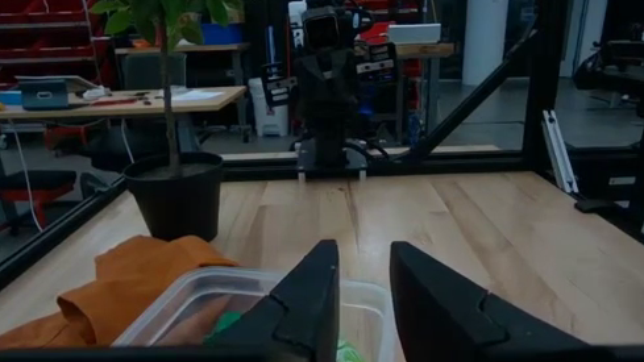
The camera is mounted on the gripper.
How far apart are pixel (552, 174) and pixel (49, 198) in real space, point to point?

268.2 centimetres

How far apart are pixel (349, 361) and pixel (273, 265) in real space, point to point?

21.5 centimetres

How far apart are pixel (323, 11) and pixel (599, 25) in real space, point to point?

521.6 centimetres

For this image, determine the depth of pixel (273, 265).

48.1 centimetres

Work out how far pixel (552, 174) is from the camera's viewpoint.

73.4 centimetres

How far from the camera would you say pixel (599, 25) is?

457.4 centimetres

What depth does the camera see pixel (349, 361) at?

28.1 centimetres

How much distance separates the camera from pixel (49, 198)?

251.1 centimetres

